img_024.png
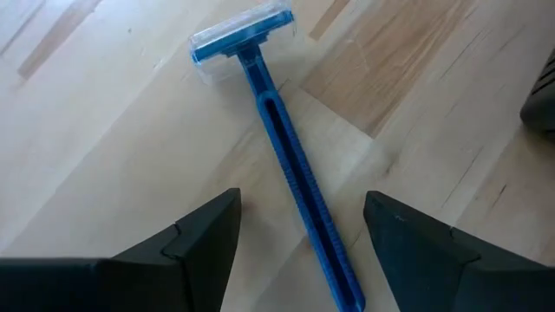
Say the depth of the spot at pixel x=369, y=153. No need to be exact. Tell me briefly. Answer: It's about 110 mm away.
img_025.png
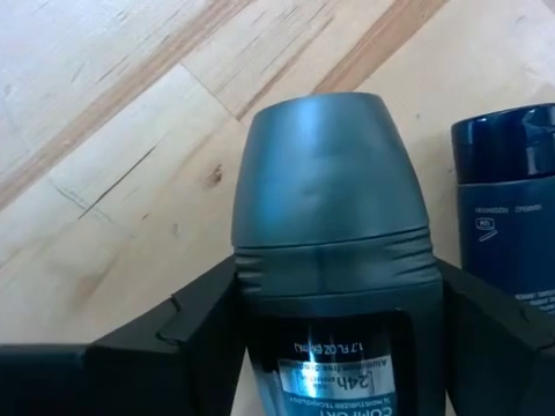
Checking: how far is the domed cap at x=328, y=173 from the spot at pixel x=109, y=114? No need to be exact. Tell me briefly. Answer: Just about 70 mm.
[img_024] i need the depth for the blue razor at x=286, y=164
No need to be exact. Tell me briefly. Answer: 107 mm.
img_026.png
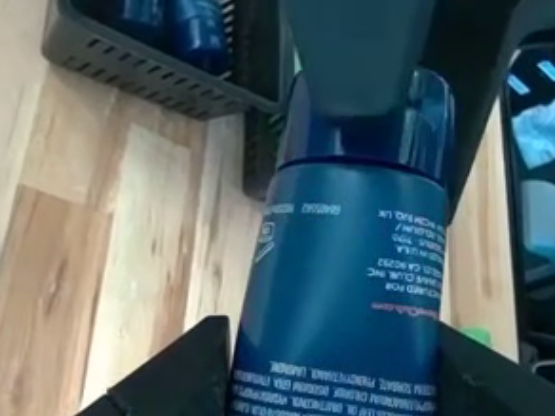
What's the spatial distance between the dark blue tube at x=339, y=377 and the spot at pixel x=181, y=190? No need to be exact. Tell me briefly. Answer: roughly 231 mm
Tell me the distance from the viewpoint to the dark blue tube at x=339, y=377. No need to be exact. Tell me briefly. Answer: The camera is 86 mm from the dark blue tube at x=339, y=377.
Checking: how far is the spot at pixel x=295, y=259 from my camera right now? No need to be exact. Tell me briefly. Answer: The spot at pixel x=295, y=259 sits about 94 mm away.
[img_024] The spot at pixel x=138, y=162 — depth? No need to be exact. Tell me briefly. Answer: Maybe 111 mm.
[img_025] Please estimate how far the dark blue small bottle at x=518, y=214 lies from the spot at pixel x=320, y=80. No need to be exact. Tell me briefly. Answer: Close to 67 mm.
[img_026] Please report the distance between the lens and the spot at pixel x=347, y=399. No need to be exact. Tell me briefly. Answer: 85 mm, roughly.
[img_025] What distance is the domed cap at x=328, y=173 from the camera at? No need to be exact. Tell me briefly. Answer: Approximately 76 mm.
